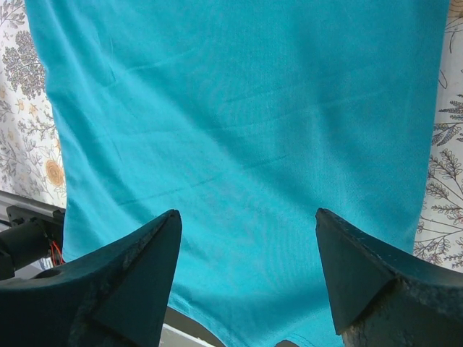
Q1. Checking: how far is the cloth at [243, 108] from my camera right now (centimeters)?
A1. 27.2 cm

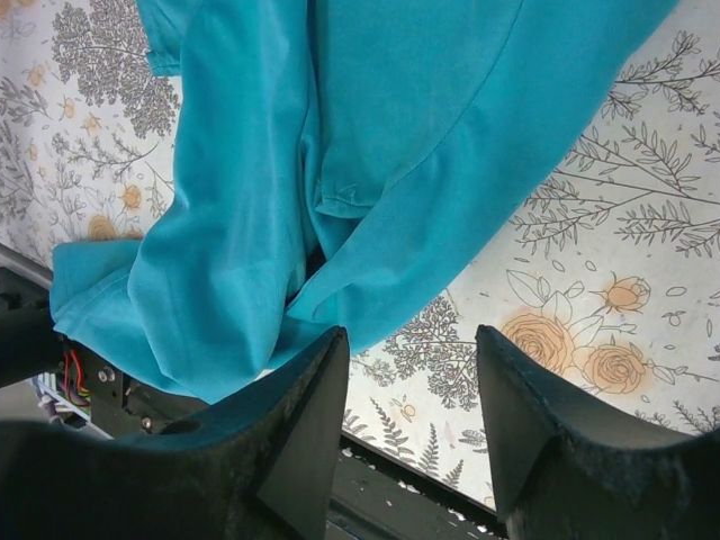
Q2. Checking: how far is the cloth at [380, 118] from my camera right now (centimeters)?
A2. 26.8 cm

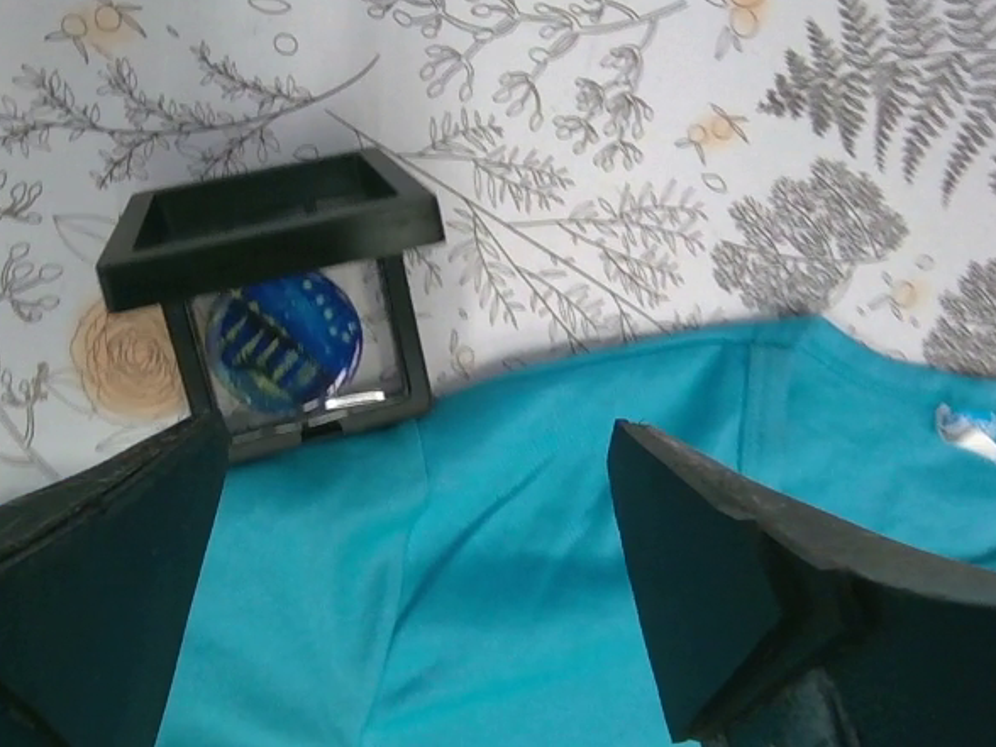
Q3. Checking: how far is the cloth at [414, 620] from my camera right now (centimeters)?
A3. 23.2 cm

